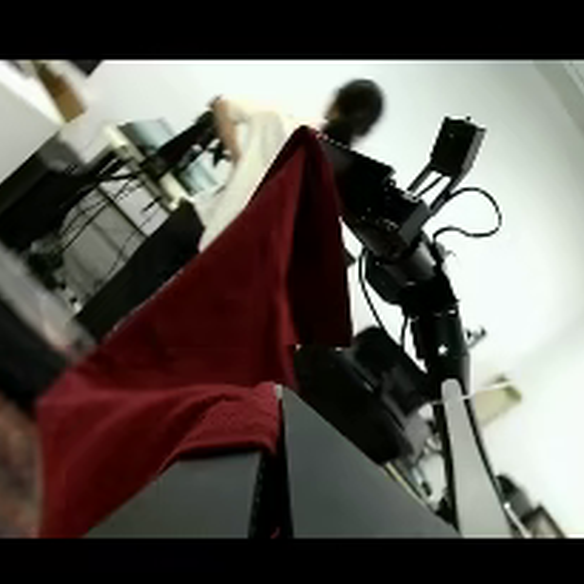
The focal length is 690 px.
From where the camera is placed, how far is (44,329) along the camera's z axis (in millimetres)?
1119

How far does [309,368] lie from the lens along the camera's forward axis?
214.8 centimetres

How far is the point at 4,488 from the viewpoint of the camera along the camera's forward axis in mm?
776

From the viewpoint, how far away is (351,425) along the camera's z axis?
2.193m

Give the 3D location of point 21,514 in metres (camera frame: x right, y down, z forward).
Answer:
(-0.311, 0.255, 0.770)

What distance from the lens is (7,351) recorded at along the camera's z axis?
2.993 ft

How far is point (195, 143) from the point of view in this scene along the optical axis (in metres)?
2.612

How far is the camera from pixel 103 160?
9.177 feet

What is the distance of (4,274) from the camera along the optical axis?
1.114m

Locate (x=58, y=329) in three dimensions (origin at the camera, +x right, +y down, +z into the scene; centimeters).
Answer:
(-40.3, 6.4, 116.8)

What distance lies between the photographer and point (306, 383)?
2.164 metres

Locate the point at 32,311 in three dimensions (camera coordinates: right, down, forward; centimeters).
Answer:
(-43.1, 3.3, 112.5)
